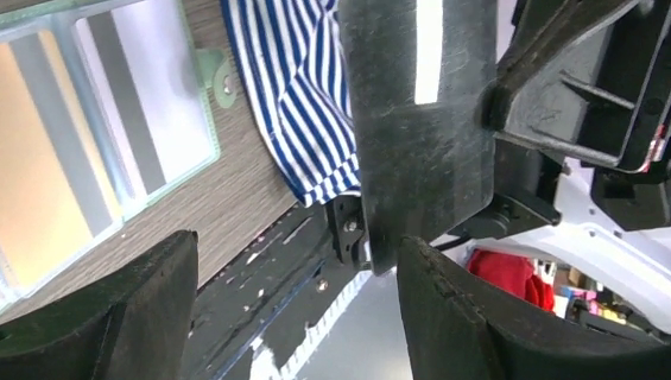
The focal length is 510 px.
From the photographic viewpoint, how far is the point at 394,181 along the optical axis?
144 millimetres

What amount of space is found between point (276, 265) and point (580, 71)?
235 mm

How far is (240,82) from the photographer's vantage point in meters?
0.31

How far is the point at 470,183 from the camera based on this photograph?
16.6cm

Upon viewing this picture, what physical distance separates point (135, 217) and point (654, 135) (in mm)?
228

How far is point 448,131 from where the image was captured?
149 millimetres

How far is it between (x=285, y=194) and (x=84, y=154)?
0.17 metres

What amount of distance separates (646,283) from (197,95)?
38.7 centimetres

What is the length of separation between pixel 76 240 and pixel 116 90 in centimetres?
6.6

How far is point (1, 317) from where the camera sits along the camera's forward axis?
0.20m

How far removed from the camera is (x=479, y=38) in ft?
0.47

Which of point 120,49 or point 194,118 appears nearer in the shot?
point 120,49

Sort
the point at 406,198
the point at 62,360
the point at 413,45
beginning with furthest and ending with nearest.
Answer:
the point at 406,198, the point at 413,45, the point at 62,360

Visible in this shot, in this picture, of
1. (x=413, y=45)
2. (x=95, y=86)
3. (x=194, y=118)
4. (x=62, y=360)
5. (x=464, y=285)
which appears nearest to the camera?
(x=62, y=360)

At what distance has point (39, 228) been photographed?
19.0cm

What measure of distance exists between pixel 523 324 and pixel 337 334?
0.38 metres

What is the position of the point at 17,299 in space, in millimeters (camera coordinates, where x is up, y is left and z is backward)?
(-41, 120, -185)

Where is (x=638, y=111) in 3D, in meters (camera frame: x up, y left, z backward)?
(0.030, -0.116, -0.203)

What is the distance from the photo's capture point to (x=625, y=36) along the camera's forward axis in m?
0.20

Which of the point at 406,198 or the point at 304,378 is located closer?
the point at 406,198

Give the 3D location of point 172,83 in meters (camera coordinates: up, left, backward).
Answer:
(0.052, 0.080, -0.245)

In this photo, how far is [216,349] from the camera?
0.31 metres

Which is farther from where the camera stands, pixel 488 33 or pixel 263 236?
pixel 263 236
